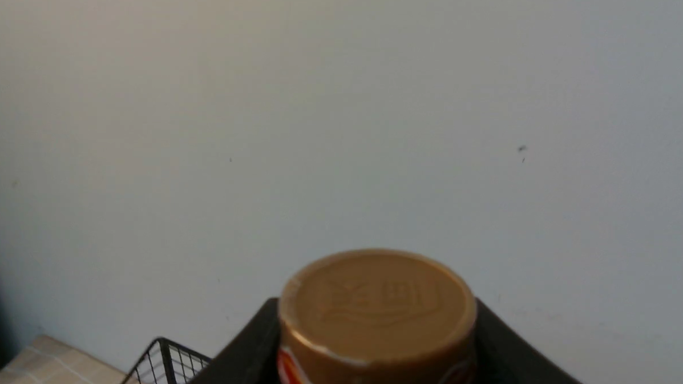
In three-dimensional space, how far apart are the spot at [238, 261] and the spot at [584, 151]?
35.9 cm
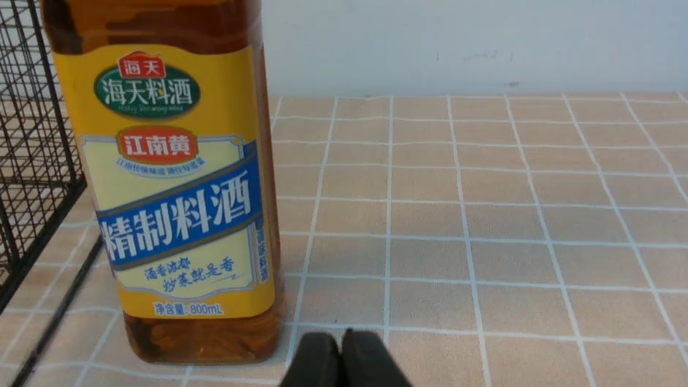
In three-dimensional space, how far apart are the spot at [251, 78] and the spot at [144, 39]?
4.2 cm
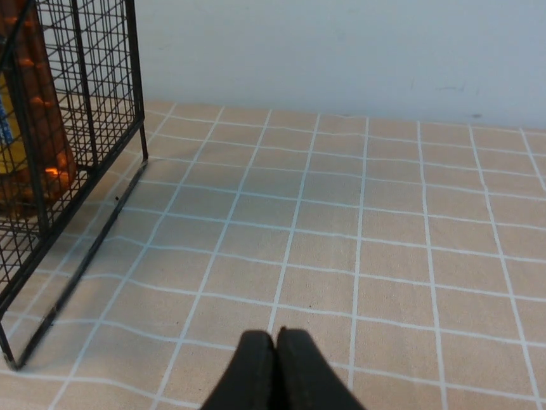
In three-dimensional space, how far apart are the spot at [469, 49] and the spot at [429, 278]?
27.5 cm
